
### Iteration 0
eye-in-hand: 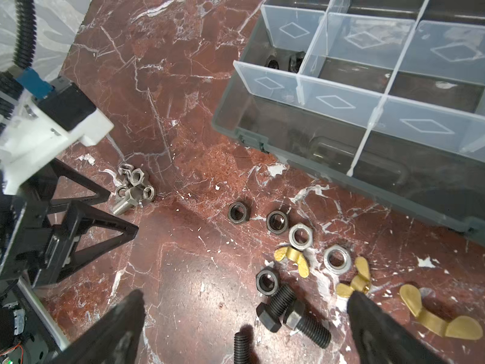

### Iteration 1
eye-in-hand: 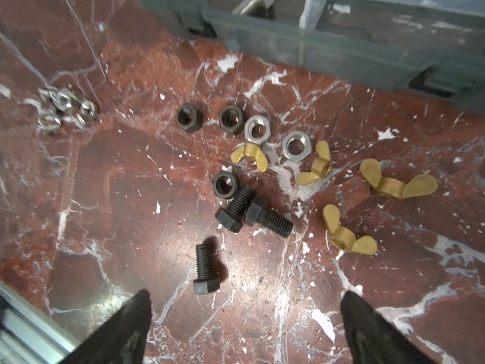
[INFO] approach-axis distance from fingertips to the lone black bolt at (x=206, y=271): 7.4 cm
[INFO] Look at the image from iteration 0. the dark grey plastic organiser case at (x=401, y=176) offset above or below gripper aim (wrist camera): 0.6 cm up
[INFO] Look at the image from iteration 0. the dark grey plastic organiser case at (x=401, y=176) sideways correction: 15.2 cm right
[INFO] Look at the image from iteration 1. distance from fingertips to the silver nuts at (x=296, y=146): 13.2 cm
